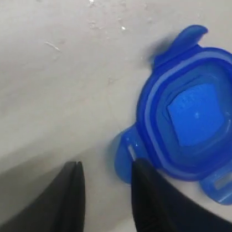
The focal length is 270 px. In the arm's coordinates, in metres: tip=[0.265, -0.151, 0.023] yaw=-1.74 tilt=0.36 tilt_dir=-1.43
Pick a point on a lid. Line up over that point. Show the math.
Lid: pixel (195, 113)
Spot straight below the gripper: (83, 157)
Error right in the picture ≈ 0.069 m
Error up in the picture ≈ 0.023 m
Picture right, in the arm's axes = (cos(yaw), sin(yaw)) = (cos(-1.74), sin(-1.74)) = (-0.168, -0.986)
Picture up, in the arm's axes = (-sin(yaw), cos(yaw)) = (0.986, -0.168)
Move = error right * picture right + error up * picture up = 0.069 * (-0.168, -0.986) + 0.023 * (0.986, -0.168) = (0.011, -0.072) m
New position = tip + move = (0.265, -0.151) + (0.011, -0.072) = (0.276, -0.223) m
Length of the move = sqrt(0.011^2 + (-0.072)^2) = 0.073 m
Lined up already (within 0.02 m)? 0.073 >= 0.02, so no
